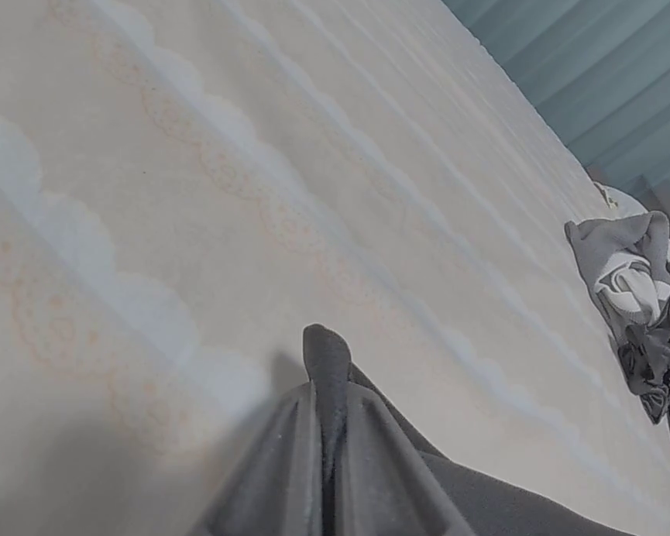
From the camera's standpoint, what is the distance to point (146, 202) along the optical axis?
108mm

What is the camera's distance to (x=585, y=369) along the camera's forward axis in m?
0.297

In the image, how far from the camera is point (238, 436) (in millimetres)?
99

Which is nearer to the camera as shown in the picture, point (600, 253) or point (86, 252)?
point (86, 252)

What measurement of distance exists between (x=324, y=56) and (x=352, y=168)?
0.303ft

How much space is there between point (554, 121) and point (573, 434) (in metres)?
1.481

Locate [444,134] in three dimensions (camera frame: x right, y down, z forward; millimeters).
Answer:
(91, -108, 314)

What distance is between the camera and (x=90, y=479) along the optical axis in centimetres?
7.2

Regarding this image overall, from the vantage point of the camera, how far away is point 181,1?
0.509 ft

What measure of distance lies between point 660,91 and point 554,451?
63.32 inches

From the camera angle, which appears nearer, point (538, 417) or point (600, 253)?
point (538, 417)

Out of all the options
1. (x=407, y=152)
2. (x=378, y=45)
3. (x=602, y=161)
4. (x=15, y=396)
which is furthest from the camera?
(x=602, y=161)

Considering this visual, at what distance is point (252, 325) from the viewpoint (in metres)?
0.116

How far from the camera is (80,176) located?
0.315ft

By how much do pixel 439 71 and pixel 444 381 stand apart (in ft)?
1.267

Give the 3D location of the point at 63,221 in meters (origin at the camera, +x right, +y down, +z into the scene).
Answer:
(-0.068, -0.009, 0.089)

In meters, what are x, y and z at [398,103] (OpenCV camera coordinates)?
(0.048, -0.119, 0.277)

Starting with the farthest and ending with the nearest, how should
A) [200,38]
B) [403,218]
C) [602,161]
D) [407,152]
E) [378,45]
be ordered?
1. [602,161]
2. [378,45]
3. [407,152]
4. [403,218]
5. [200,38]

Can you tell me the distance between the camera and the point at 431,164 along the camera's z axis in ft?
0.858

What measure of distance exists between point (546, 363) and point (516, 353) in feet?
0.140

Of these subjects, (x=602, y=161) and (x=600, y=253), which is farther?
(x=602, y=161)

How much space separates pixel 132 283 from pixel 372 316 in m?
0.087

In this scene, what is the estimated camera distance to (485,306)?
222 millimetres
